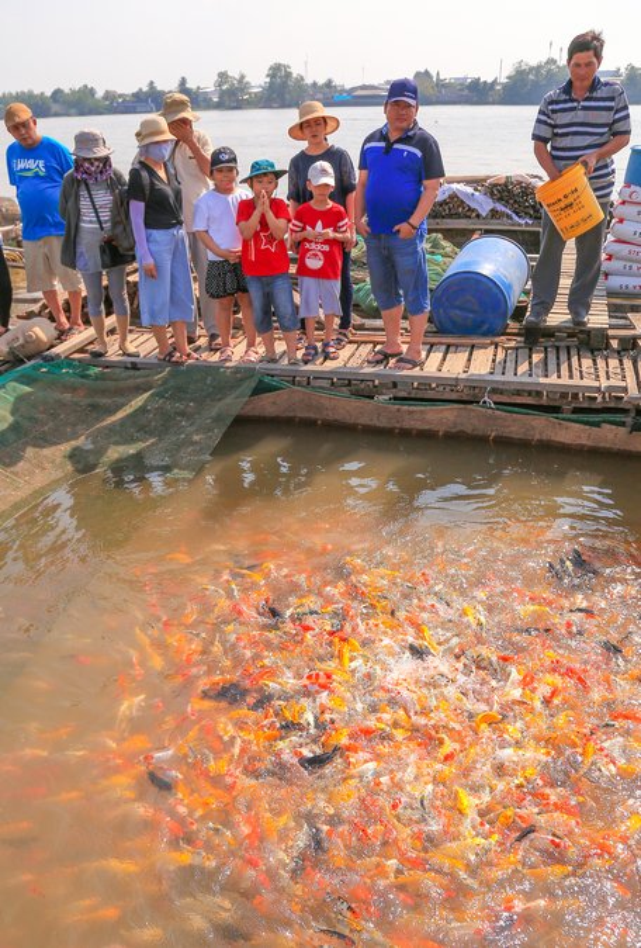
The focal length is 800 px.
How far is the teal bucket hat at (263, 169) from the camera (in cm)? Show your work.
Endpoints: (240, 179), (285, 174)
Actual span ≈ 35.6 cm
Span in the image = √((285 − 240)² + (179 − 174)²) = 45 px
Depth = focal length × actual span / span in the image = 800 × 35.6 / 45 = 632.9 cm
